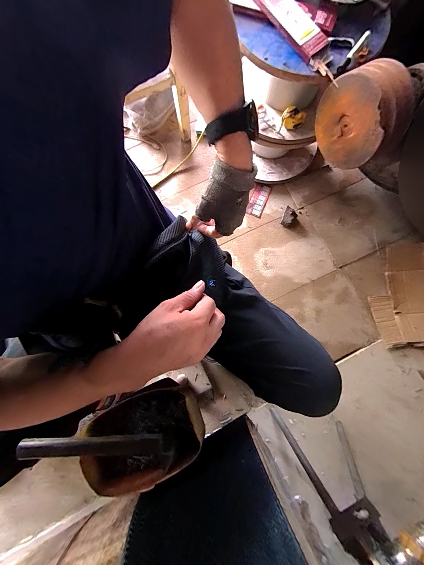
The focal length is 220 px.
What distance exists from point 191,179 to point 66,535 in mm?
1110

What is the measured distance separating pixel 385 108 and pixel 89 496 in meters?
1.409

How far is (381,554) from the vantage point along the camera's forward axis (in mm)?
363

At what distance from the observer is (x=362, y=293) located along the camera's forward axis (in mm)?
870

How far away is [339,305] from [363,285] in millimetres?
127

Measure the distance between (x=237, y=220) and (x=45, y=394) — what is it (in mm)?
351

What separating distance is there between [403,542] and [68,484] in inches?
36.98

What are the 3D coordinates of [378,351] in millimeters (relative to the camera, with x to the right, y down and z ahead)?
(620, 258, 826)

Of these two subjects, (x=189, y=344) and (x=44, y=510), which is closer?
(x=189, y=344)

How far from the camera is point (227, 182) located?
1.041 feet

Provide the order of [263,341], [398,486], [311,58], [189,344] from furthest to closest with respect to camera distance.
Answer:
[398,486] > [311,58] > [263,341] > [189,344]

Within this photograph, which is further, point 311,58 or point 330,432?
point 330,432

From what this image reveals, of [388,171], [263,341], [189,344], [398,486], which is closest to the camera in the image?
[189,344]

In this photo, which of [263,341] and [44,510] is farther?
[44,510]

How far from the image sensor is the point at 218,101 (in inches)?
10.88

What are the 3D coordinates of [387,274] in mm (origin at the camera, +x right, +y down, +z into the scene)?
(688, -33, 869)

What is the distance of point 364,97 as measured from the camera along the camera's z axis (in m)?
0.506

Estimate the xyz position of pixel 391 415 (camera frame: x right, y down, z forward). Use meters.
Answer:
(0.627, 0.466, 0.775)

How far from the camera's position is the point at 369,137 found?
0.538m

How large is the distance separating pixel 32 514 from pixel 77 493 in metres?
0.140

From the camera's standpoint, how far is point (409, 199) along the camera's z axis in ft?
2.950

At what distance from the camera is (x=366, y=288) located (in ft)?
2.858

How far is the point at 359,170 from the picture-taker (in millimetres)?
949
